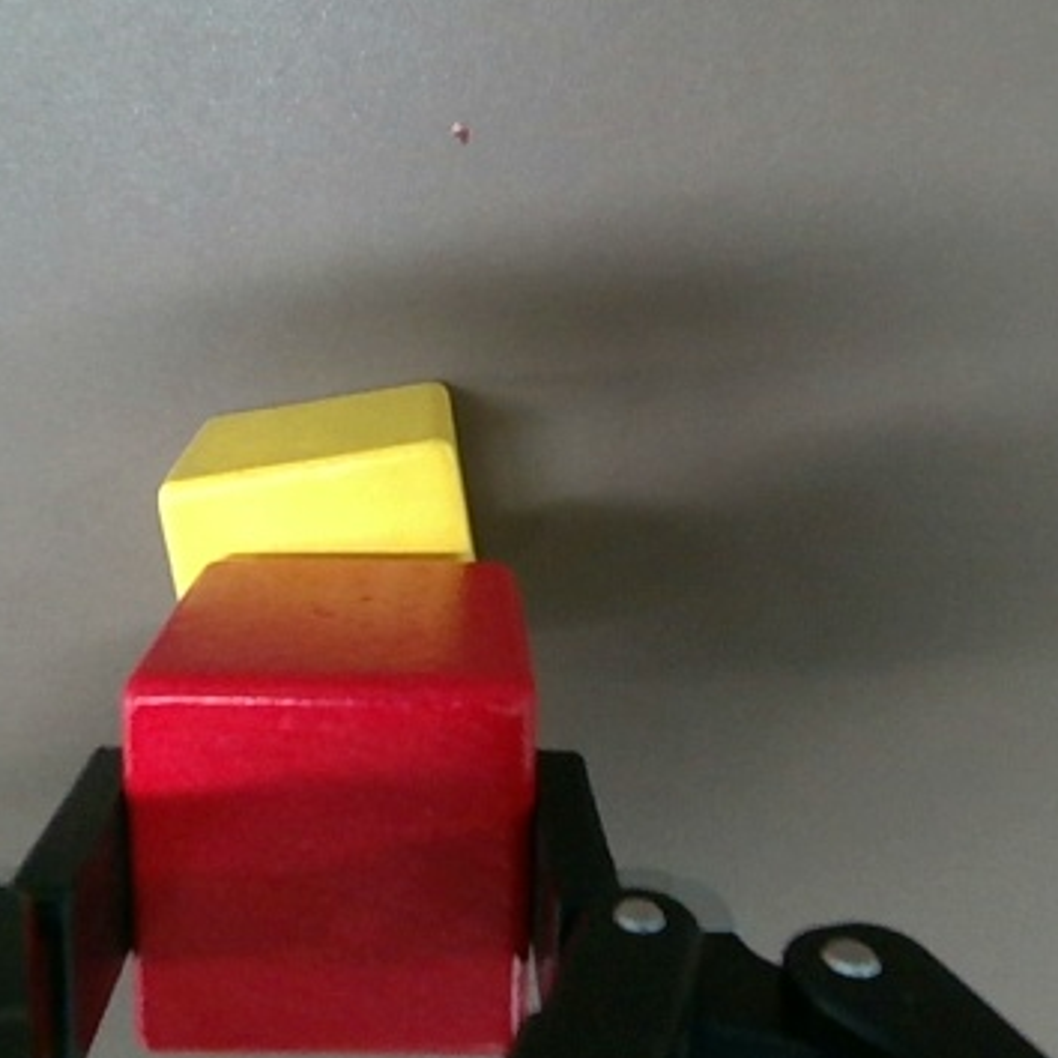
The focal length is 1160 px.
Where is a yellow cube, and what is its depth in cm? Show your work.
Position in the image: (318, 485)
Opposite edges: (160, 511), (461, 467)
Size in the image = sqrt((461 - 160)^2 + (511 - 467)^2) = 304 px
Actual size: about 5.0 cm
Distance from the camera = focal length * actual size / size in the image = 1160 * 5.0 / 304 = 19.1 cm
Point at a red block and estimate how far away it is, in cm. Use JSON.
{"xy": [330, 799], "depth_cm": 14.1}
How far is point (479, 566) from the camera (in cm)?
18.5
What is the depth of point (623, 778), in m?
0.251
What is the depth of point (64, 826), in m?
0.135
